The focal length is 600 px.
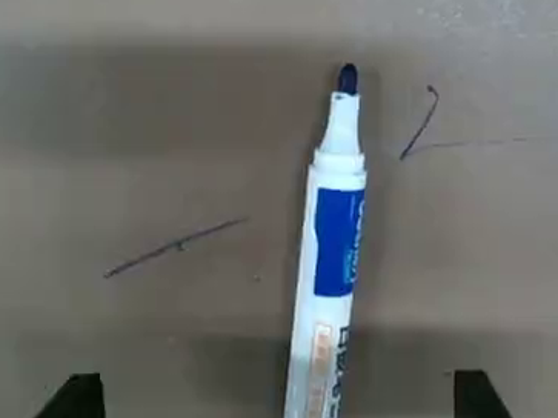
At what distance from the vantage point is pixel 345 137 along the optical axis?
0.147m

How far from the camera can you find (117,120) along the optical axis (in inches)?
6.34

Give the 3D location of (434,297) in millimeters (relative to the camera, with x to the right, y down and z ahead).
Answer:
(43, 24, 165)

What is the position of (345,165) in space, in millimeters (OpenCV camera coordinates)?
(16, -11, 147)

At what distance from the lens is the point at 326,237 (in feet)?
0.491

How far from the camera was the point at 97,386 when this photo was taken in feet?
0.468

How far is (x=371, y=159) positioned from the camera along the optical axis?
157 mm

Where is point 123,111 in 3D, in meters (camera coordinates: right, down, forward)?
(-0.041, -0.026, 0.160)

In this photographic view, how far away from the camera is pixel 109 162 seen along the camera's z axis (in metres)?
0.164

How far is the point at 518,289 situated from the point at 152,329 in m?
0.104

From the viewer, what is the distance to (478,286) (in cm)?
16.3

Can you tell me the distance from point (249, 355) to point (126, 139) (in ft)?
0.231

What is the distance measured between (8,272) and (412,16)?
0.133 m

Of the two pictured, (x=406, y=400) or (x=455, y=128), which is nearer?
(x=455, y=128)

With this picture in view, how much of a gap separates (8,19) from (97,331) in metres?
0.090

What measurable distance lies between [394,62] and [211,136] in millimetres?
52

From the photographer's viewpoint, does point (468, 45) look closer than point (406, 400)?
Yes

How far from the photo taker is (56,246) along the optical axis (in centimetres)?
17.3

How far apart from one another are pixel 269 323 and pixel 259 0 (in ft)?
0.291

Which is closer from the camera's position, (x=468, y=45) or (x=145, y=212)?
(x=468, y=45)

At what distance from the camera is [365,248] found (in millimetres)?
163
